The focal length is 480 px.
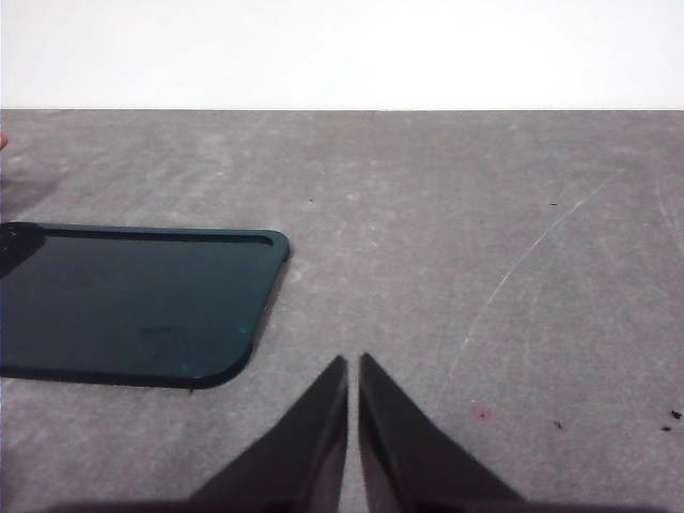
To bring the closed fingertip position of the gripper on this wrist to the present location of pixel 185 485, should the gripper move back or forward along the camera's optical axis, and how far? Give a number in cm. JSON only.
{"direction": "forward", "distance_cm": 9.8}

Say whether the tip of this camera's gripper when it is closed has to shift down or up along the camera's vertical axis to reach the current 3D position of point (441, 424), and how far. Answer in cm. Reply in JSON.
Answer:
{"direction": "down", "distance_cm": 5.6}

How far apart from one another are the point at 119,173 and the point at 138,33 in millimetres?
259

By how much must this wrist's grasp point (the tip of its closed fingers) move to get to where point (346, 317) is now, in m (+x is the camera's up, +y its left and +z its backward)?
(-0.012, 0.003, -0.192)

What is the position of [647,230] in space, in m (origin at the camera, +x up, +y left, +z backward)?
(0.020, -0.243, -0.396)

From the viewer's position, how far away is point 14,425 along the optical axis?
9.87 inches

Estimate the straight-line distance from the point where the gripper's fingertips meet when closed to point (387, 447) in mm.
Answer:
44

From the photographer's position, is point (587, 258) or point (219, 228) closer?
point (587, 258)

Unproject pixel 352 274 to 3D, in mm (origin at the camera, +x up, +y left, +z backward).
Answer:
(-14, -1, -356)

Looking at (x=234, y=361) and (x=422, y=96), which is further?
(x=422, y=96)

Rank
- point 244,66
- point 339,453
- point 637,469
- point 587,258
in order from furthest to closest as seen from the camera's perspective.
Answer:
1. point 244,66
2. point 587,258
3. point 637,469
4. point 339,453

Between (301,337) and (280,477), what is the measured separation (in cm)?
23.0

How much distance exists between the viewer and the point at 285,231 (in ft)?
1.348

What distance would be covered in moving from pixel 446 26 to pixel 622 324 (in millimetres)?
467

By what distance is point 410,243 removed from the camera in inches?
15.37

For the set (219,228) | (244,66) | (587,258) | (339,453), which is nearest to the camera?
(339,453)

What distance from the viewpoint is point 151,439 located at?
0.242 metres

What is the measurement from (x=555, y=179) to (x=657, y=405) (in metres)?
0.283

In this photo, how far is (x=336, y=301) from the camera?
330 millimetres

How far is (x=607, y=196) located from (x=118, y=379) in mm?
427

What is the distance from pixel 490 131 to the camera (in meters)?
0.604

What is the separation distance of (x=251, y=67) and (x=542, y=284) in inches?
20.20

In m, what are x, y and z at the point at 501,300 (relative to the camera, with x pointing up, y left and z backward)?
(-0.031, -0.102, -0.326)

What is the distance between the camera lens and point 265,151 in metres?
0.570

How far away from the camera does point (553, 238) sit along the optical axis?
389 millimetres

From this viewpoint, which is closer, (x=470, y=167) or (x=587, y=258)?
(x=587, y=258)

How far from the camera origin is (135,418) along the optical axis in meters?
0.253
